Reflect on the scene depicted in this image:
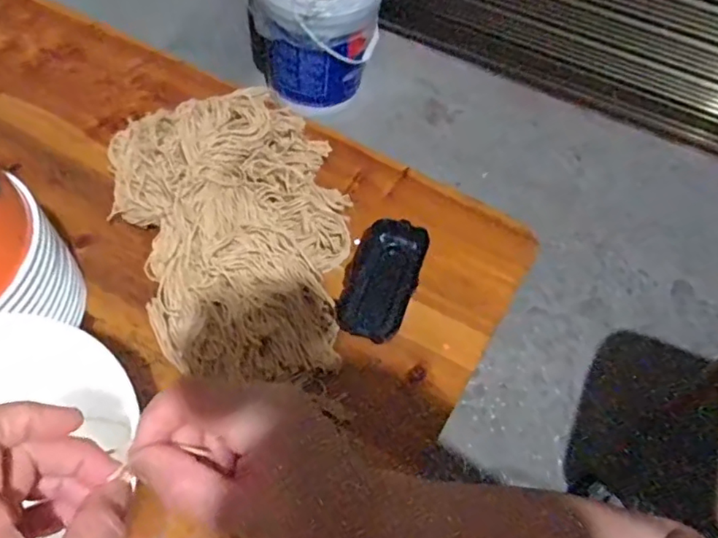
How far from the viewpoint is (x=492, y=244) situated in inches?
19.65

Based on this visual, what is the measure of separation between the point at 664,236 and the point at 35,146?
4.170 feet

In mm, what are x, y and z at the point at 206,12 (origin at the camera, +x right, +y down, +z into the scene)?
(-375, -629, 1374)

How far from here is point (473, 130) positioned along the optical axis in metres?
1.560

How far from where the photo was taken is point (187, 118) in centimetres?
49.4

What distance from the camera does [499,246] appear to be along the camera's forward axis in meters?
0.497

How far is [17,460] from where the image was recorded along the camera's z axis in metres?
0.224

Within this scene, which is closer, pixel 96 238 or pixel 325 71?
pixel 96 238

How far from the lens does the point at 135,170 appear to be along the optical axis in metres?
0.479

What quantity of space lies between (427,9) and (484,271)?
1.329 meters

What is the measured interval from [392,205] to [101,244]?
26.1cm

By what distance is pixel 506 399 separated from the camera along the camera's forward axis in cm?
113.5

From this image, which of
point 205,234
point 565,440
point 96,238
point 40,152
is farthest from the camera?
point 565,440

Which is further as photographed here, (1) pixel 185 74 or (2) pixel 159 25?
(2) pixel 159 25

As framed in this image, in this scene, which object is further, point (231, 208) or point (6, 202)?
point (231, 208)

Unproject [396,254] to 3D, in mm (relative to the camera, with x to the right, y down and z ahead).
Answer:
(33, -12, 486)

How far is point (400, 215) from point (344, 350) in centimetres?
14.7

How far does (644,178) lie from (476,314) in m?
1.048

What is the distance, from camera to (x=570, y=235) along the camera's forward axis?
1348mm

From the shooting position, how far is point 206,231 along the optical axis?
442mm

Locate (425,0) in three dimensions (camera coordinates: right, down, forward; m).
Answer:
(0.187, -0.752, 1.567)

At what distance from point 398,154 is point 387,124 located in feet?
0.291

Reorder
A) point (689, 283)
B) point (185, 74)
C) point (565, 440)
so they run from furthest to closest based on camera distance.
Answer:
1. point (689, 283)
2. point (565, 440)
3. point (185, 74)
